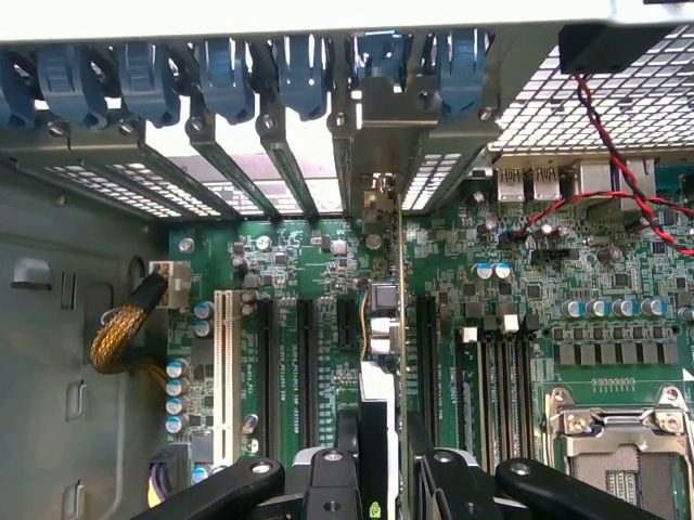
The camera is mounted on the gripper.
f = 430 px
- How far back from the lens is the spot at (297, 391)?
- about 22.1 cm
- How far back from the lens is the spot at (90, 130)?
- about 12.0 cm
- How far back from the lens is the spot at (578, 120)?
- about 16.0 cm
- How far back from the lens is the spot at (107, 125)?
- about 12.1 cm
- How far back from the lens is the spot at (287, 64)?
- about 10.5 cm
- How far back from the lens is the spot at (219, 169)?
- about 14.6 cm
